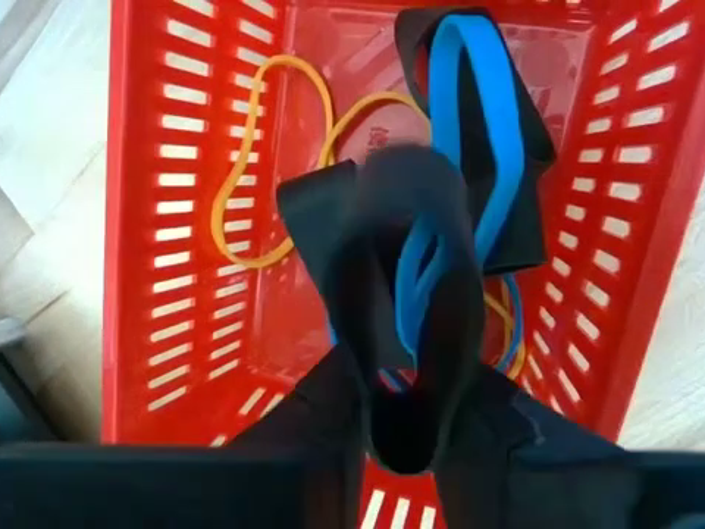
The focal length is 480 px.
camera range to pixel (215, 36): 12.1 cm
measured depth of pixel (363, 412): 8.1 cm
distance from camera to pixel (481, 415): 6.8 cm
